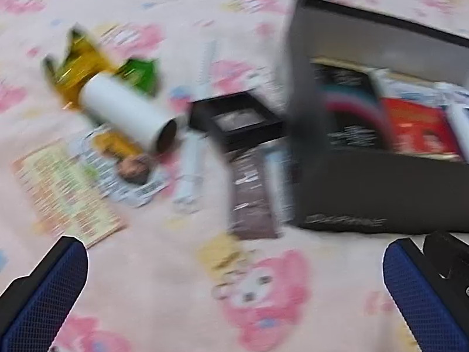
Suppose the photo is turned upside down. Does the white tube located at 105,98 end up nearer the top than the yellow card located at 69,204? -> No.
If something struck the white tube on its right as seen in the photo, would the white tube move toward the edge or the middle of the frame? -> The edge.
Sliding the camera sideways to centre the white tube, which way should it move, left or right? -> Left.
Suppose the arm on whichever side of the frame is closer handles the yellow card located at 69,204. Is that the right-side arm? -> No.
